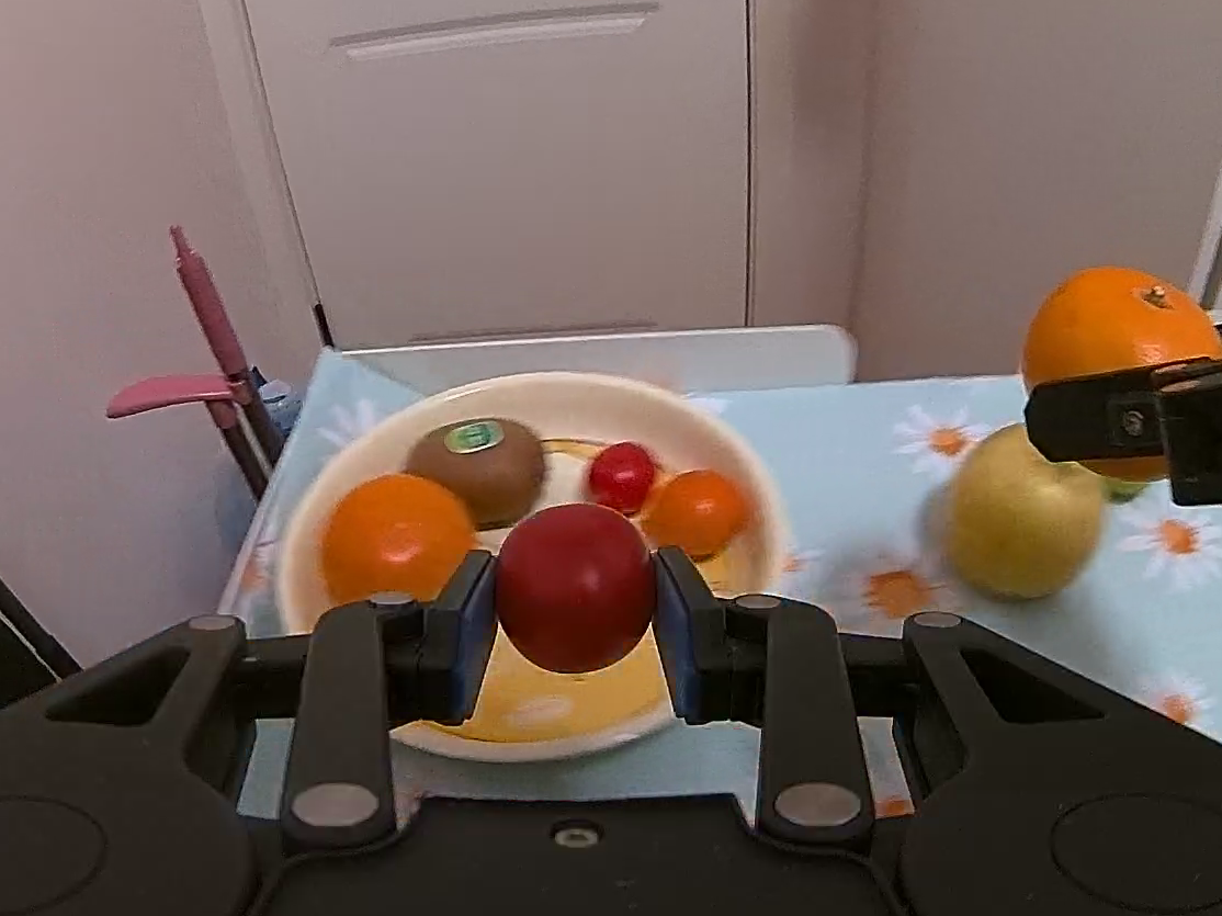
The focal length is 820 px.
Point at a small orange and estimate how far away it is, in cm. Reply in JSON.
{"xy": [402, 532], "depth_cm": 29.1}
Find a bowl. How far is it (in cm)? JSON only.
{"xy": [535, 715], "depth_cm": 27.5}
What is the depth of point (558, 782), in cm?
25.9
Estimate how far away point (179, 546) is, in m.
1.013
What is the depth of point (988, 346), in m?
0.833
